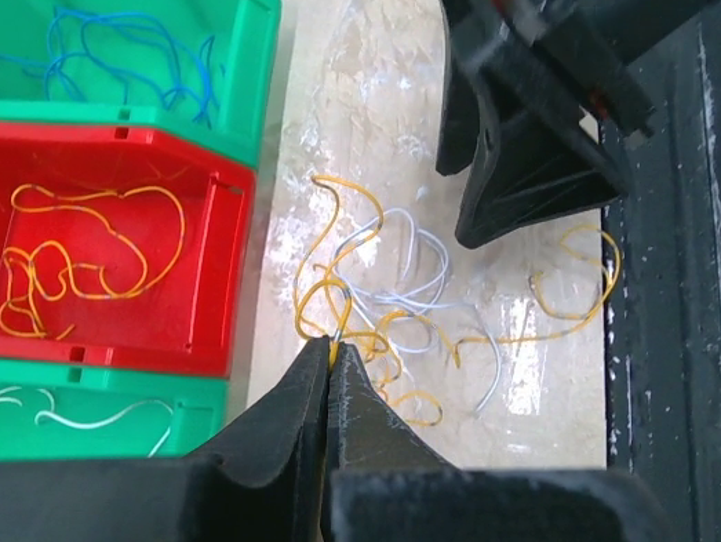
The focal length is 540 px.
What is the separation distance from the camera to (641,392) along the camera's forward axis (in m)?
0.296

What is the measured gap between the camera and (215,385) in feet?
0.931

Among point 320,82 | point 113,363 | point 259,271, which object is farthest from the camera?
point 320,82

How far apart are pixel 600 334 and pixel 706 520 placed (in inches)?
4.22

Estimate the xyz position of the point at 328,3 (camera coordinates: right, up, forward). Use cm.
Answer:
(-2.2, 18.5, 36.8)

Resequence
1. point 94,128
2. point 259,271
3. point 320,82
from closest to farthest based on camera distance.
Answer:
point 94,128, point 259,271, point 320,82

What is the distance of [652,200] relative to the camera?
12.46 inches

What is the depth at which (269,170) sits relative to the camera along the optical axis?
0.345 meters

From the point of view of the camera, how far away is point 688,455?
11.24 inches

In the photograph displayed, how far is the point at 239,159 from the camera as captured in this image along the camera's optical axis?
0.306m

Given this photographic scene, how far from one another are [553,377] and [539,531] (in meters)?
0.293

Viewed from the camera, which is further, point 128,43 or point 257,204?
point 128,43

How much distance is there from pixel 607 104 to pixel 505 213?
6.2cm

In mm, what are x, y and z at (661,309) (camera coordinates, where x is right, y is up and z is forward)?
(171, -22, 303)

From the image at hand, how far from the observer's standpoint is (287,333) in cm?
32.2

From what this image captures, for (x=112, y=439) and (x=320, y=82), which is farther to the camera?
(x=320, y=82)

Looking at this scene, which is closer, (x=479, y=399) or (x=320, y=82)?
(x=479, y=399)

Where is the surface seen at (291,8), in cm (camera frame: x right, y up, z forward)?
(-4.8, 18.2, 37.0)

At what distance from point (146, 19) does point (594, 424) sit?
1.234ft

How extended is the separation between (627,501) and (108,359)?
0.823ft

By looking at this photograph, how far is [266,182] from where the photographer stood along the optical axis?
34.4 centimetres

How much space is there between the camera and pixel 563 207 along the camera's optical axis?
23.2 cm

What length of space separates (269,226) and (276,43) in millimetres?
131
